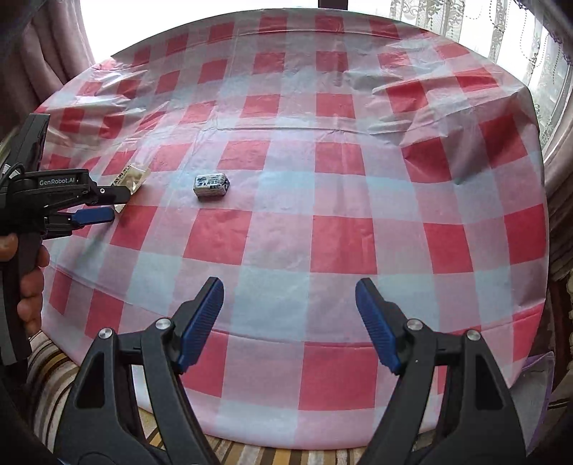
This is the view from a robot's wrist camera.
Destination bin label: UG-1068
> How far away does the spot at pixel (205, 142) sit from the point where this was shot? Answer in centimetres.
27.0 centimetres
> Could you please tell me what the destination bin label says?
UG-1068
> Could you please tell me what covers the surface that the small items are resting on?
A red and white checked tablecloth
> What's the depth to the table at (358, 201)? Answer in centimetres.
20.8 centimetres
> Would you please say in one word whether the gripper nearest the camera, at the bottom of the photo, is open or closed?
Open
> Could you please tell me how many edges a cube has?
A cube has twelve edges.
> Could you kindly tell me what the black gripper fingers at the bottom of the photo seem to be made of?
They seem to be made of black plastic, with bluish pads at the tips.
